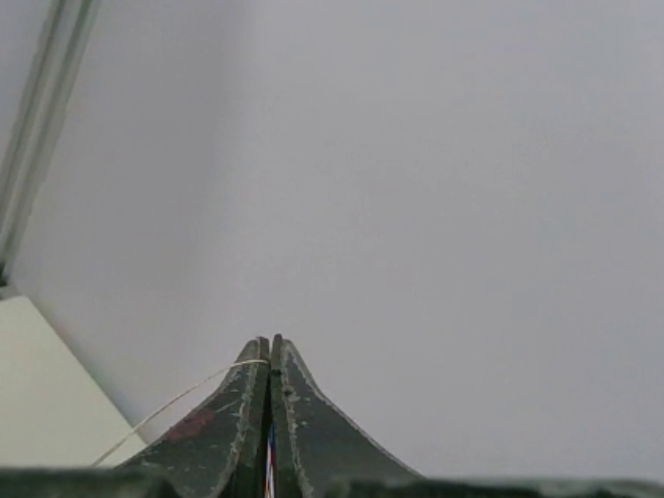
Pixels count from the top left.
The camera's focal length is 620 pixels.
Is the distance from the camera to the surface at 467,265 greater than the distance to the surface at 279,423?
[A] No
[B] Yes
[B]
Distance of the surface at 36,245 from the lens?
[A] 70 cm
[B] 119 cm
[A]
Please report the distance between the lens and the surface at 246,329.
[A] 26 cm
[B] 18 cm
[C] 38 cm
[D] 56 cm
[D]
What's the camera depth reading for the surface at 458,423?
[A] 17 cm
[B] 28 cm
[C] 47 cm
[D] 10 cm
[C]
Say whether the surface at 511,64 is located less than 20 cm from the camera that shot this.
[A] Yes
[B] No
[B]
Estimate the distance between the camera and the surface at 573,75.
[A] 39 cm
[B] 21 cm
[A]
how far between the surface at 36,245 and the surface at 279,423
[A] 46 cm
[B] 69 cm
[B]
